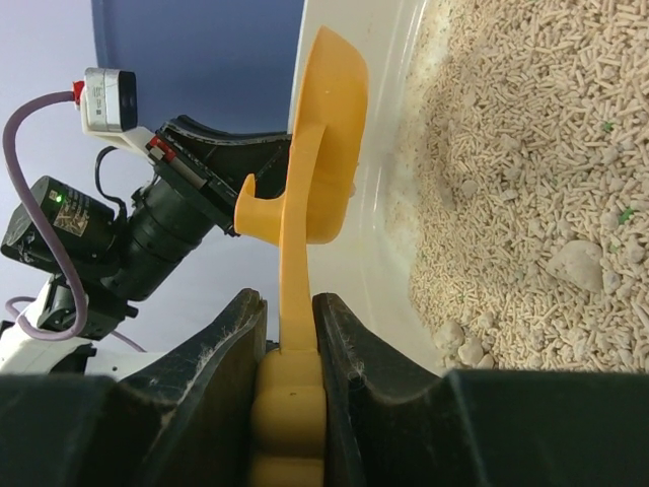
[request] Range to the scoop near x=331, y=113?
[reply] Approximately 184 millimetres.
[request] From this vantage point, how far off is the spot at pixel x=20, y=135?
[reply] Approximately 795 millimetres.
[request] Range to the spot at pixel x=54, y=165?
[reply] Approximately 815 millimetres.
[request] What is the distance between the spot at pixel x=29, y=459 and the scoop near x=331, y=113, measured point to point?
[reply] Approximately 172 millimetres.
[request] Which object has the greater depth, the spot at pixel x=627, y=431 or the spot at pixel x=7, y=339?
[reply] The spot at pixel x=7, y=339.
